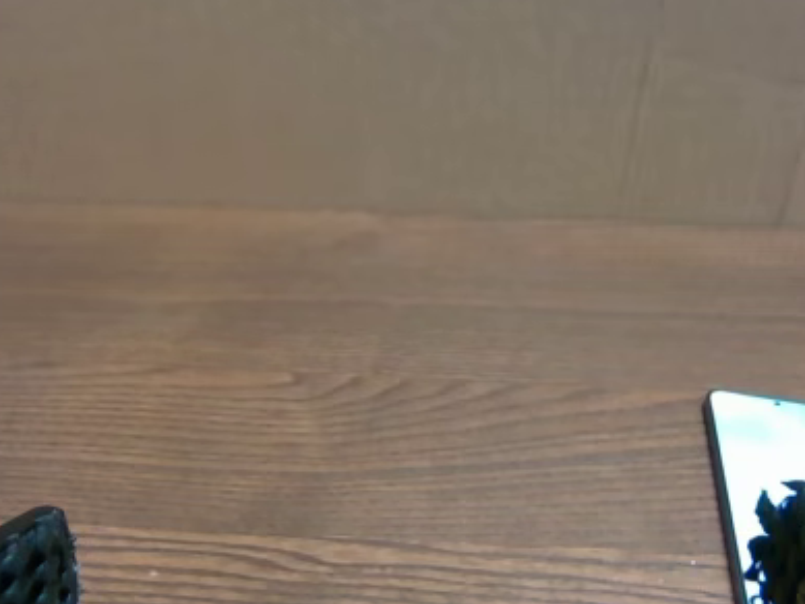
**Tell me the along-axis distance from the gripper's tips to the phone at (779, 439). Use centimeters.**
Roughly 21.1 cm.

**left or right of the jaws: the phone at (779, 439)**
Right.

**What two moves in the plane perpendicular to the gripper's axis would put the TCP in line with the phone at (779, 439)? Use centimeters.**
19.7 cm to the right, then 14.4 cm down.

